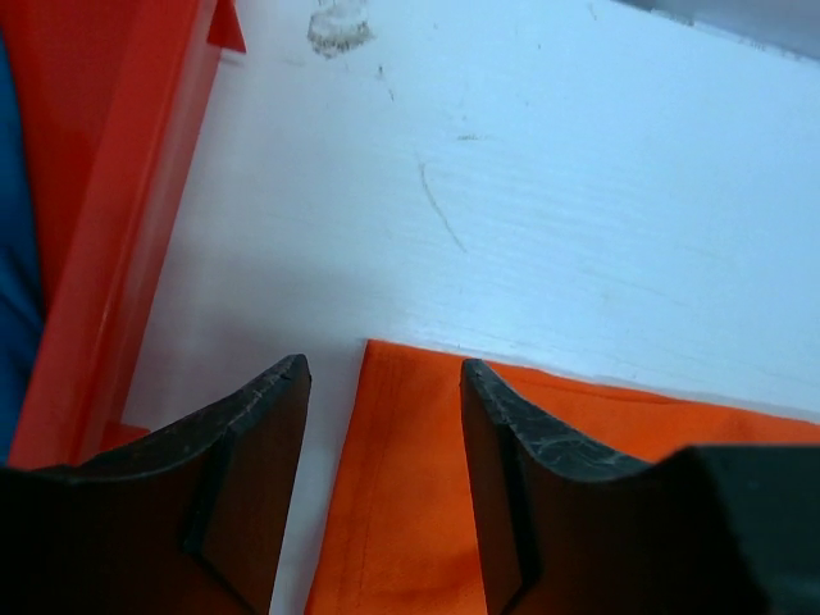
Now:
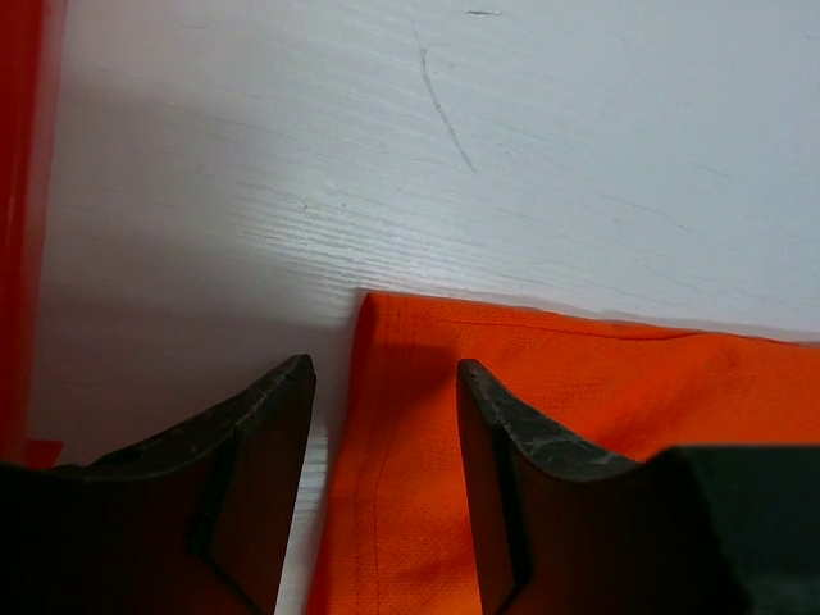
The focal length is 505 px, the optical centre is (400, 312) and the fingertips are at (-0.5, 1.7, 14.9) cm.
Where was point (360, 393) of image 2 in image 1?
[356, 423]
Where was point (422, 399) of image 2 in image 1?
[411, 434]
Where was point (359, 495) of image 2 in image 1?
[353, 512]
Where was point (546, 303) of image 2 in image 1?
[536, 363]
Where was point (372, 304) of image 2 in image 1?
[370, 350]
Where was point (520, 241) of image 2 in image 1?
[508, 308]
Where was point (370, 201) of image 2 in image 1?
[377, 273]
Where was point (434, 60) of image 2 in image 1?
[431, 171]
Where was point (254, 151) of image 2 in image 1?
[290, 236]
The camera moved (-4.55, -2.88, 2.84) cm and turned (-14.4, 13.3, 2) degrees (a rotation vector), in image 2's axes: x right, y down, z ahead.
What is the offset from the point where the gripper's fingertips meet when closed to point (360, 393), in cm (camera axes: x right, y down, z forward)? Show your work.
Same point in image 1: (356, 423)
Lens distortion: small
Without the rotation = (356, 423) rotated by (14.4, -13.3, -2) degrees = (237, 300)
Parallax in x = 237 - 360 = -123 px
Pixels from centre = 237 - 400 = -163 px
Depth = (focal length · move right - pixels from centre · move ahead) / parallax = (505 · (-4.55) - (-163) · 2.84) / (-123) = (-2297.75 - (-462.92)) / (-123) = -1834.83 / (-123) = 14.9 cm
Right of the camera = (x - centre x) · depth / focal length = (360 - 400) · 14.9 / 505 = -1.2 cm
Down from the camera = (y - centre y) · depth / focal length = (393 - 312) · 14.9 / 505 = 2.4 cm
Offset = (right, down, depth) - fingertips = (-1.2, 2.4, 14.9) - (-0.5, 1.7, 14.9) = (-0.7, 0.7, 0.0) cm
Is that point where the fingertips would close? yes
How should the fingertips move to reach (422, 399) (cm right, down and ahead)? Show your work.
Same point in image 1: (411, 434)
Lens distortion: small
Without the rotation = (411, 434) rotated by (14.4, -13.3, -2) degrees = (295, 307)
Parallax in x = 295 - 422 = -127 px
Pixels from centre = 295 - 400 = -105 px
Depth = (focal length · move right - pixels from centre · move ahead) / parallax = (505 · (-4.55) - (-105) · 2.84) / (-127) = (-2297.75 - (-298.2)) / (-127) = -1999.55 / (-127) = 15.7 cm
Right of the camera = (x - centre x) · depth / focal length = (422 - 400) · 15.7 / 505 = 0.7 cm
Down from the camera = (y - centre y) · depth / focal length = (399 - 312) · 15.7 / 505 = 2.7 cm
Offset = (right, down, depth) - fingertips = (0.7, 2.7, 15.7) - (-0.5, 1.7, 14.9) = (1.2, 1.0, 0.8) cm
Is that point where the fingertips would close? maybe
